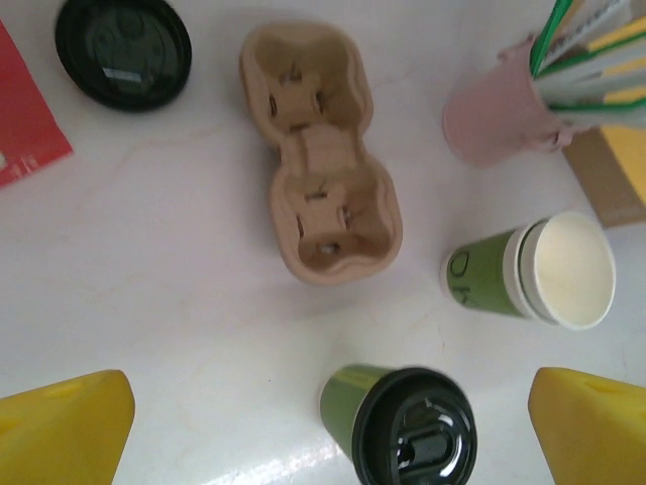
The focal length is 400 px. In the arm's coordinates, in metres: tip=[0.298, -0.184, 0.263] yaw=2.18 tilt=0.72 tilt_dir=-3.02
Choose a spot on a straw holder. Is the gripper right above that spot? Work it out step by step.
Straw holder: pixel (494, 111)
Spot straight below the gripper: (213, 336)
Offset right in the image ≈ 0.236 m
Offset up in the image ≈ 0.201 m
Image right, in the arm's axes = (cos(yaw), sin(yaw)) = (cos(2.18), sin(2.18)) = (-0.572, 0.820)
Image up, in the arm's axes = (-sin(yaw), cos(yaw)) = (-0.820, -0.572)
Move = offset right · image right + offset up · image up = 0.236 · (-0.572, 0.820) + 0.201 · (-0.820, -0.572) = (-0.300, 0.079) m
Goal = tip + move = (0.298, -0.184) + (-0.300, 0.079) = (-0.002, -0.105) m
Distance to move = √((-0.300)² + 0.079²) = 0.310 m
Lined up (within 0.02 m)? 0.310 ≥ 0.02, so no
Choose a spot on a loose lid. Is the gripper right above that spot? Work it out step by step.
Loose lid: pixel (124, 50)
Spot straight below the gripper: (213, 336)
Offset right in the image ≈ -0.079 m
Offset up in the image ≈ 0.217 m
Image right, in the arm's axes = (cos(yaw), sin(yaw)) = (cos(2.18), sin(2.18)) = (-0.572, 0.820)
Image up, in the arm's axes = (-sin(yaw), cos(yaw)) = (-0.820, -0.572)
Move = offset right · image right + offset up · image up = -0.079 · (-0.572, 0.820) + 0.217 · (-0.820, -0.572) = (-0.133, -0.189) m
Goal = tip + move = (0.298, -0.184) + (-0.133, -0.189) = (0.165, -0.373) m
Distance to move = √((-0.133)² + (-0.189)²) = 0.231 m
Lined up (within 0.02 m)? 0.231 ≥ 0.02, so no
